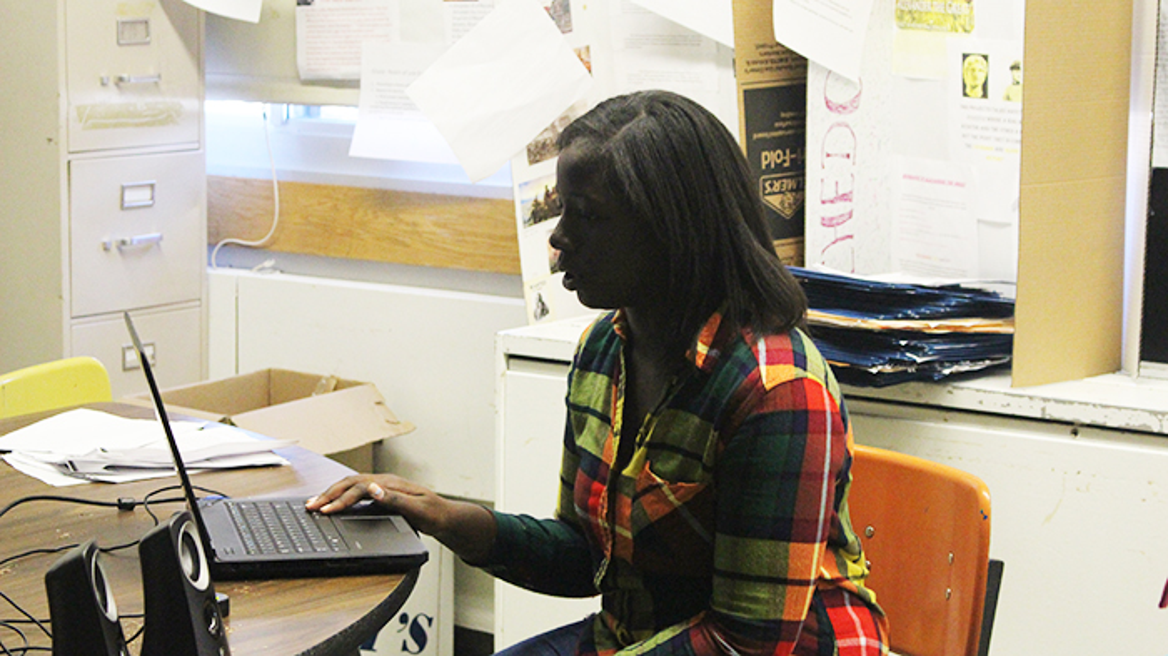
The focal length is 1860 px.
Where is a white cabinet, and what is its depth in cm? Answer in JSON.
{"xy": [531, 463], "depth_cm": 324.9}
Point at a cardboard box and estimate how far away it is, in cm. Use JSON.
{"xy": [294, 409], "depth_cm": 355.9}
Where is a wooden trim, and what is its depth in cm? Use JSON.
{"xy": [367, 222], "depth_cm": 394.0}
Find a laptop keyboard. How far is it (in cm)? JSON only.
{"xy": [282, 528], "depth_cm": 248.0}
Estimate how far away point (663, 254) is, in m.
2.370
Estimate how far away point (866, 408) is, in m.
3.027
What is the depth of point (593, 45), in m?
3.533
